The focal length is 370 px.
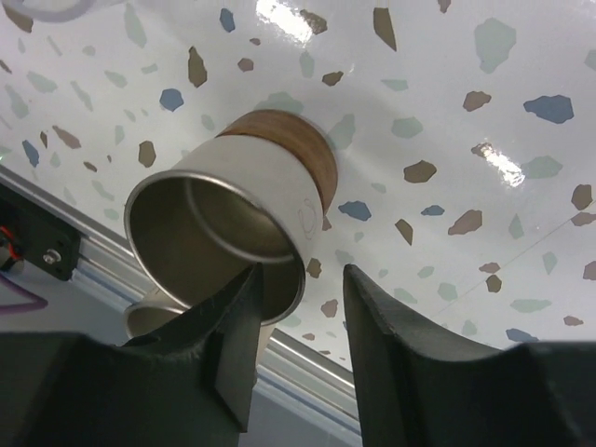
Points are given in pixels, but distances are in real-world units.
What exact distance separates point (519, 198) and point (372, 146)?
7.7 centimetres

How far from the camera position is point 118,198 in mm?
264

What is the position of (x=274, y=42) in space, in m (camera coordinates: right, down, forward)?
(-0.015, -0.087, 0.170)

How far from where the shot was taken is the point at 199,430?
6.9cm

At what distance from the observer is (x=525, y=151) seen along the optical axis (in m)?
0.166

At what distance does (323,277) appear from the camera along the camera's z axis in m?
0.251

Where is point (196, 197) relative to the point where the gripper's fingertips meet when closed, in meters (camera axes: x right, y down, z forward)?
(-0.054, -0.034, 0.036)

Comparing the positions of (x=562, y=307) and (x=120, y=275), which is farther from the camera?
(x=120, y=275)

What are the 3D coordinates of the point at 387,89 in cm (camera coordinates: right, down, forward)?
(3.8, -6.4, 16.8)

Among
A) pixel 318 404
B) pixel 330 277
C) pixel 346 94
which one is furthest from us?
pixel 318 404

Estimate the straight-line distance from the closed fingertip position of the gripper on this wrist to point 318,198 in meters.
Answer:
0.035

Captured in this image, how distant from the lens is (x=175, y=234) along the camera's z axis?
0.575 feet

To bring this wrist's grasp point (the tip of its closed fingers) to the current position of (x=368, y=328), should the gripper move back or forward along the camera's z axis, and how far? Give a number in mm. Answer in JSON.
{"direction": "back", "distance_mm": 60}

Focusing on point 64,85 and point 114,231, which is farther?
point 114,231

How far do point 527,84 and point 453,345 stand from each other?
0.438 feet

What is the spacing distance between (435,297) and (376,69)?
14.3 cm

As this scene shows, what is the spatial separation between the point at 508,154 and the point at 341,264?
115 millimetres

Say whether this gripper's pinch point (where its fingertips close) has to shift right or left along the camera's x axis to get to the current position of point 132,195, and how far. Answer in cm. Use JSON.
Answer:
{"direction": "left", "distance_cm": 6.3}

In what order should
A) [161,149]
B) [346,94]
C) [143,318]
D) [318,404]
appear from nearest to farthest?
[346,94] → [143,318] → [161,149] → [318,404]

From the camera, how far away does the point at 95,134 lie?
235 mm

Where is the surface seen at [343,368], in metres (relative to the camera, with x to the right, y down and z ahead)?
(0.032, 0.117, 0.307)

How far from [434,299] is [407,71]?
14.1 cm

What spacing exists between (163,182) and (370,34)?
4.23 inches

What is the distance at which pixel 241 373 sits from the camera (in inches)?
3.94

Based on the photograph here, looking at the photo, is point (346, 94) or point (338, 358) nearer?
point (346, 94)

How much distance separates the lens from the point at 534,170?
0.558ft

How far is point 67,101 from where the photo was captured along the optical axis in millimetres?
226
